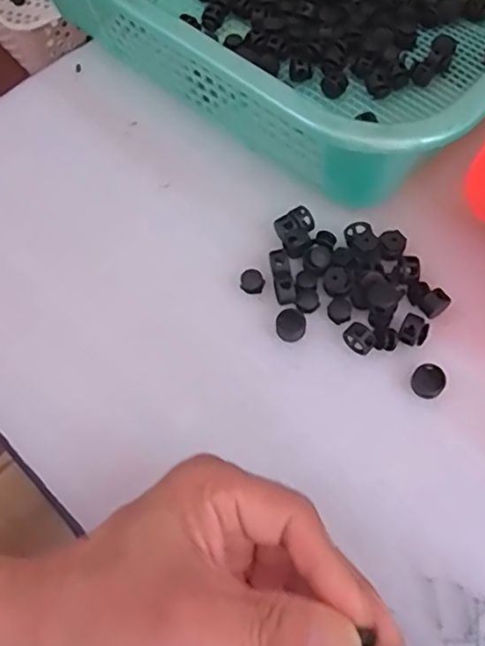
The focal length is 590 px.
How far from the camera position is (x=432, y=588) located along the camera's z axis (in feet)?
0.93

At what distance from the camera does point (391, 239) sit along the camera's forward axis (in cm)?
34.9

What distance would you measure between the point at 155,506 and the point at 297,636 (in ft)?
0.22

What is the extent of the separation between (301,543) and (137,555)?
0.06 m

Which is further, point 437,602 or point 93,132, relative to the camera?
point 93,132

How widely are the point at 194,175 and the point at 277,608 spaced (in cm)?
26.8

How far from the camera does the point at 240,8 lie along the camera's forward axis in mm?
437

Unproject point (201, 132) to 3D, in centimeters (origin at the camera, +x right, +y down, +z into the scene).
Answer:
(-2.9, -13.5, 40.7)

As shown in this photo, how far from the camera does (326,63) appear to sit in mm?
406

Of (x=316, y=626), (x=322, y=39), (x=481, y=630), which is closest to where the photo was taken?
(x=316, y=626)

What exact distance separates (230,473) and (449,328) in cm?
16.2

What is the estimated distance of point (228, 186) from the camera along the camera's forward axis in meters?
0.39

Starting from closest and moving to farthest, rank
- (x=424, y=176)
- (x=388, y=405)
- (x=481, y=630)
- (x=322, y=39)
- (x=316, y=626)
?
1. (x=316, y=626)
2. (x=481, y=630)
3. (x=388, y=405)
4. (x=424, y=176)
5. (x=322, y=39)

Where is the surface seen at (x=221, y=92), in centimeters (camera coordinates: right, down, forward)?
(-1.3, -14.4, 35.6)

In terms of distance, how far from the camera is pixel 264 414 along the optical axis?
1.080ft

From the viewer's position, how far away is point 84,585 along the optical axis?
0.22 meters

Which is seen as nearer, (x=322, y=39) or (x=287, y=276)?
(x=287, y=276)

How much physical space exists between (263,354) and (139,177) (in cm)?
15.3

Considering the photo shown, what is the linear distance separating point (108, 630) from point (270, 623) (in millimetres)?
54

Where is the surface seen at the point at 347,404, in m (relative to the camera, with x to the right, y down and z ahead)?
(0.057, 0.042, 0.323)

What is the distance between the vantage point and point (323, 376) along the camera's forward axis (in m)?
0.33

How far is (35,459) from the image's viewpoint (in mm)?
325

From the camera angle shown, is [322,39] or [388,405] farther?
[322,39]
